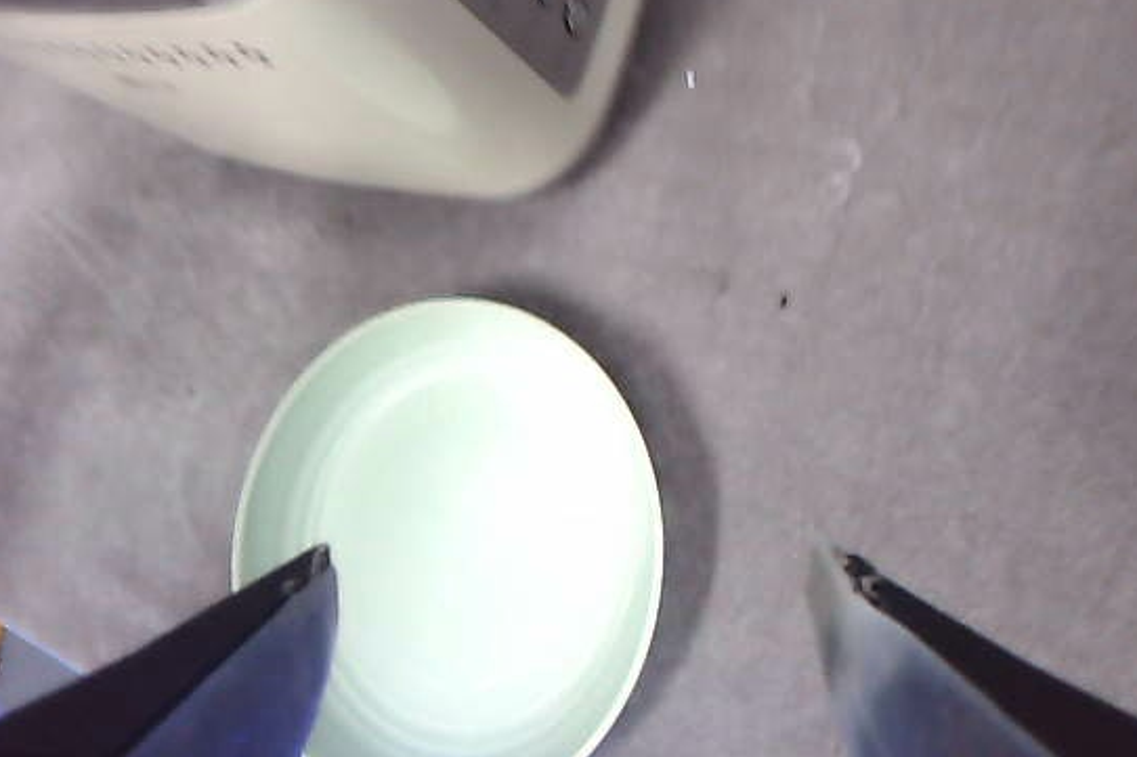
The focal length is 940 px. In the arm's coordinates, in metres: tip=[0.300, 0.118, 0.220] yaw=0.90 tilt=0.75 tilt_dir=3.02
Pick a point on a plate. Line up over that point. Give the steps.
Plate: at (449, 558)
Where the gripper would land: (849, 607)
Offset right in the picture ≈ -0.156 m
Offset up in the picture ≈ 0.019 m
Picture right, in the arm's axes = (cos(yaw), sin(yaw)) = (cos(0.90), sin(0.90)) = (0.622, 0.783)
Picture up, in the arm's axes = (-sin(yaw), cos(yaw)) = (-0.783, 0.622)
Move = offset right · picture right + offset up · picture up = -0.156 · (0.622, 0.783) + 0.019 · (-0.783, 0.622) = (-0.112, -0.110) m
Goal = tip + move = (0.300, 0.118) + (-0.112, -0.110) = (0.188, 0.008) m
Length of the move = √((-0.112)² + (-0.110)²) = 0.157 m
Lined up before moving (within 0.02 m)? 0.157 ≥ 0.02, so no
